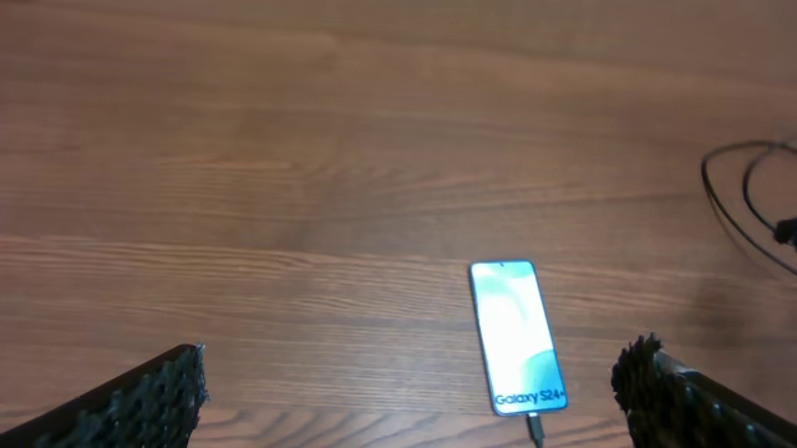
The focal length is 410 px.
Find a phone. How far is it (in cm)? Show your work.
Pixel: (521, 361)
Edge pixels: (504, 261), (531, 411)
Size in pixels = √((531 − 504)² + (411 − 261)²) = 152 px
Real size ≈ 15.6 cm
Depth = focal length × real size / size in pixels = 410 × 15.6 / 152 = 42.1 cm
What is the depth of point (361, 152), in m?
0.523
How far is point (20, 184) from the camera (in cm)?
45.2
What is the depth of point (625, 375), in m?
0.089
